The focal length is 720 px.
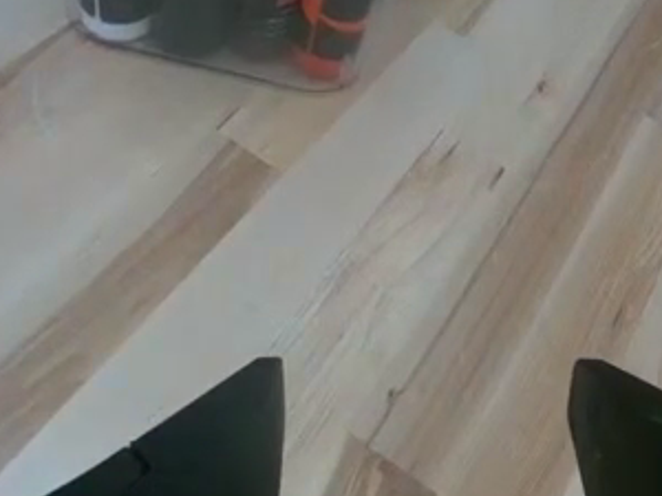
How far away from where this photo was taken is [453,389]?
29.1 centimetres

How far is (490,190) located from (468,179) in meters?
0.01

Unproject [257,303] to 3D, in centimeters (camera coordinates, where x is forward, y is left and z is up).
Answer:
(29.5, 3.0, -2.3)

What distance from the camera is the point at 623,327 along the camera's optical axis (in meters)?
0.32

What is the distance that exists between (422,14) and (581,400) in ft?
1.14

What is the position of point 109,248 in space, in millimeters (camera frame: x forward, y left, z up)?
(296, 89, 0)

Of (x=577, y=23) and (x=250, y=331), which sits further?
(x=577, y=23)

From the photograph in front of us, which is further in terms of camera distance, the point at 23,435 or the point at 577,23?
the point at 577,23

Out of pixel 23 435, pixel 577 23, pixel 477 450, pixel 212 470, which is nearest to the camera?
pixel 212 470

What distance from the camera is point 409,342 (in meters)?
0.30

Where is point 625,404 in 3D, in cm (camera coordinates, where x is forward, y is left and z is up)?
(8.7, -3.7, -2.0)

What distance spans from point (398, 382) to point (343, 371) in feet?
0.07

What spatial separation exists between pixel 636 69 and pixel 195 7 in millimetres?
265

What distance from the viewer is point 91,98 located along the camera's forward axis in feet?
1.10

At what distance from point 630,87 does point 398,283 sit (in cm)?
21.0

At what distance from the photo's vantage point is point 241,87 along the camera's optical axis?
14.00 inches

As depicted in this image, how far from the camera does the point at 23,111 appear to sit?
0.32 meters

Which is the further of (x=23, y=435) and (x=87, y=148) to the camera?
(x=87, y=148)

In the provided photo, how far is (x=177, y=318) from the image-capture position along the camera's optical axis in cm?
28.5

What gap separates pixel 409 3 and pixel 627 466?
1.205 ft

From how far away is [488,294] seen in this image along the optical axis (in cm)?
31.9

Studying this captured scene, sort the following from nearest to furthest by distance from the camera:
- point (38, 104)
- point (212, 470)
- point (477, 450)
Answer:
point (212, 470)
point (477, 450)
point (38, 104)

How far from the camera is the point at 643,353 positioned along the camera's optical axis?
1.041 feet
